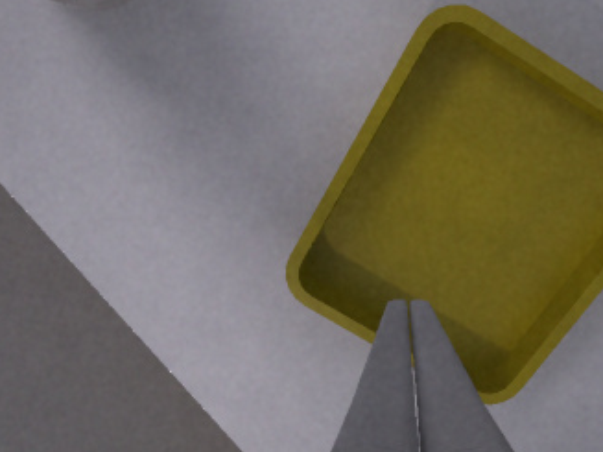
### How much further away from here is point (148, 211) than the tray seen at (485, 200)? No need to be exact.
~0.05 m.

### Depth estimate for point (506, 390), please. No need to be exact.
~0.30 m.

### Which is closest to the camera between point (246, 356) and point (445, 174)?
Point (445, 174).

